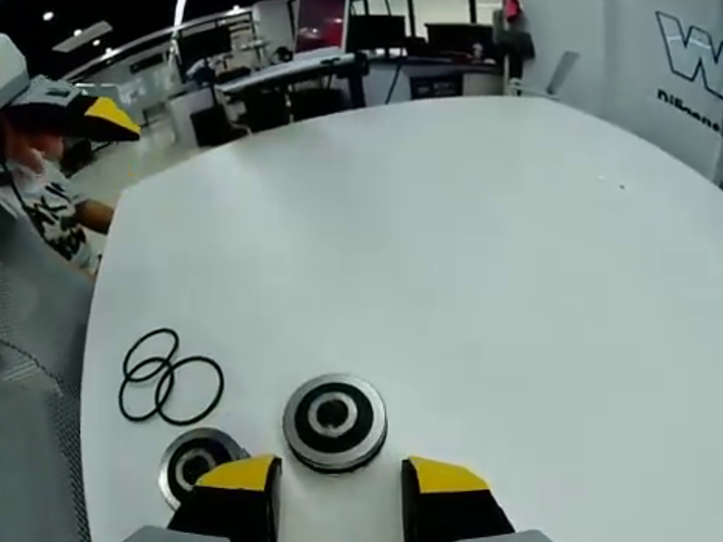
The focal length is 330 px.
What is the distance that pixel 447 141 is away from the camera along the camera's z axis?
1.376 feet

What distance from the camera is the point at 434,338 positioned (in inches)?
6.61

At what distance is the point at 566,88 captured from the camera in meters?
1.47

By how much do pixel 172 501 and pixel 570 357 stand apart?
0.20 m

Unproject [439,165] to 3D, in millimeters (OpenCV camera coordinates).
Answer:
(88, -118, 346)

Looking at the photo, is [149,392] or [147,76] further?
[147,76]

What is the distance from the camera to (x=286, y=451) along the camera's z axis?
12.4 cm

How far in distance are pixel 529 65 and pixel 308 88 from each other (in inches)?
68.72

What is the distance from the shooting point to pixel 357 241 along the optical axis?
240 mm

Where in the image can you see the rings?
(169,377)

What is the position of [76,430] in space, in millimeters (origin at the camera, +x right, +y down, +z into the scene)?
(-187, 101, 133)

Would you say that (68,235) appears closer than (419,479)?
No

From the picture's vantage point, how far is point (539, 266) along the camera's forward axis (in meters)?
0.21

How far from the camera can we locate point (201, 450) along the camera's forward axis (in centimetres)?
10.5

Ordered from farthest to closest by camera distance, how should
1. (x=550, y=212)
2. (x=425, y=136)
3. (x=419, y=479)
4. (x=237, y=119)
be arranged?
(x=237, y=119)
(x=425, y=136)
(x=550, y=212)
(x=419, y=479)

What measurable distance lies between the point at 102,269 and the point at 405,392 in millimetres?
303

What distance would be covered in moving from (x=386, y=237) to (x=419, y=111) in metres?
0.45

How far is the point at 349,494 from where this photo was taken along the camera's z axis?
0.11 metres
